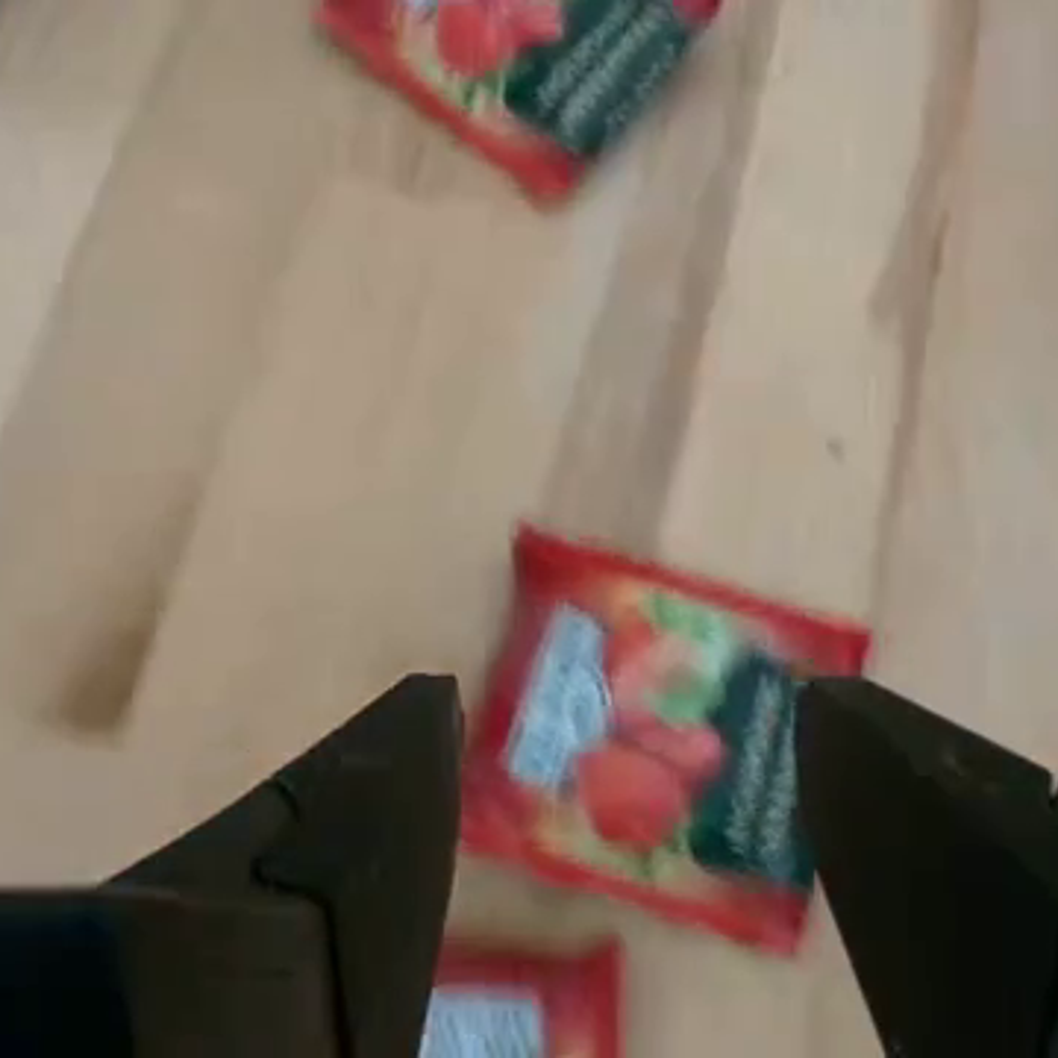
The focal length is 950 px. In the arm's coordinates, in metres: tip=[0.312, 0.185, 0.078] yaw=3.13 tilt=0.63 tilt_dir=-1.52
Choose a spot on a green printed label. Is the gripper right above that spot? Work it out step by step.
Green printed label: at (753, 783)
Spot straight below the gripper: (609, 736)
Offset right in the picture: about 0.027 m
Offset up in the picture: about -0.009 m
Picture right, in the arm's axes = (cos(yaw), sin(yaw)) = (cos(3.13), sin(3.13)) = (-1.000, 0.012)
Picture up, in the arm's axes = (-sin(yaw), cos(yaw)) = (-0.012, -1.000)
Move = offset right * picture right + offset up * picture up = 0.027 * (-1.000, 0.012) + (-0.009) * (-0.012, -1.000) = (-0.027, 0.009) m
Goal = tip + move = (0.312, 0.185) + (-0.027, 0.009) = (0.285, 0.194) m
Length of the move = sqrt((-0.027)^2 + 0.009^2) = 0.028 m
Lined up (within 0.02 m)? 0.028 >= 0.02, so no
